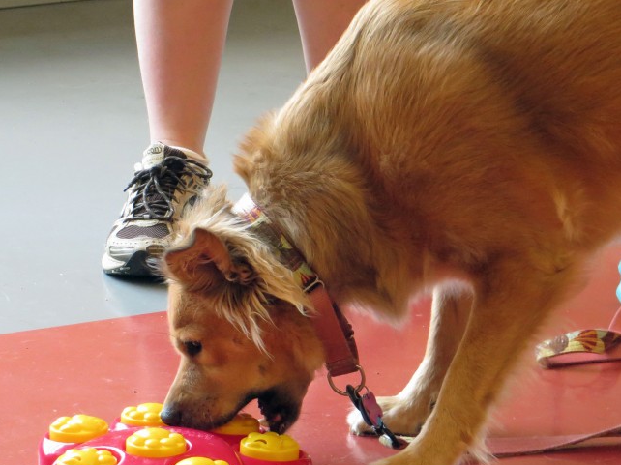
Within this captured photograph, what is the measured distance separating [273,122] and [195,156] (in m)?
1.02

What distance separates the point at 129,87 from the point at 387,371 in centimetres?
273

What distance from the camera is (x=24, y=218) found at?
364 cm

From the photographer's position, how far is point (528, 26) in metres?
2.13

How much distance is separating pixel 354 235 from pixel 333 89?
278 mm

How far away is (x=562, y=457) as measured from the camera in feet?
7.24

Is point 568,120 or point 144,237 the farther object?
point 144,237

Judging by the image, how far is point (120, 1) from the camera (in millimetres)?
6509

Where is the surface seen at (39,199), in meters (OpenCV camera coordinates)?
(-0.89, -0.11, 3.80)

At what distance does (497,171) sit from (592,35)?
322mm

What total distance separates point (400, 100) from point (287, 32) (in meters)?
3.97

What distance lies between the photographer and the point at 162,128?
3.23m

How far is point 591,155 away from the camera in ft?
7.12

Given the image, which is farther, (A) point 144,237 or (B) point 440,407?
(A) point 144,237

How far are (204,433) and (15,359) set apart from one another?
75 cm

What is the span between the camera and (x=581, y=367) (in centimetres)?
262

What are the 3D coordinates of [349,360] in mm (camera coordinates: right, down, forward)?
(74, 240, 2157)

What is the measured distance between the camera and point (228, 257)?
199cm

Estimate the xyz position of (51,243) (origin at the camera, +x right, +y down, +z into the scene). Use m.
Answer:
(-0.77, 0.03, 3.45)

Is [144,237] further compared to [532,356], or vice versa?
[144,237]

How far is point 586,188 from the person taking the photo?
2.21m
